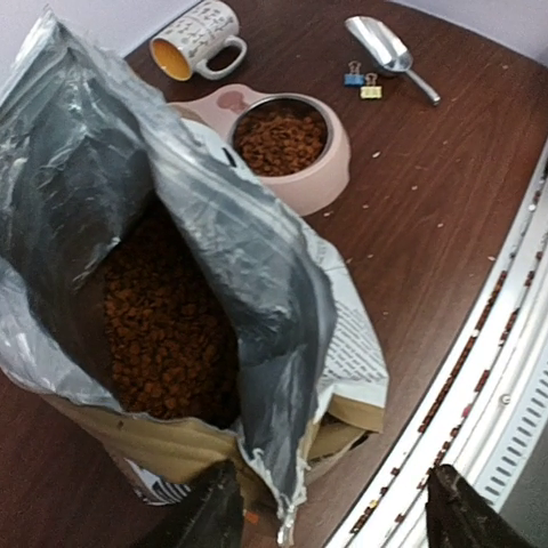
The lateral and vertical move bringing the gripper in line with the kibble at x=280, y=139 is 6.1 centimetres to the left and 6.9 centimetres up.
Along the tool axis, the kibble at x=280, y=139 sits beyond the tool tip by 37.8 centimetres.
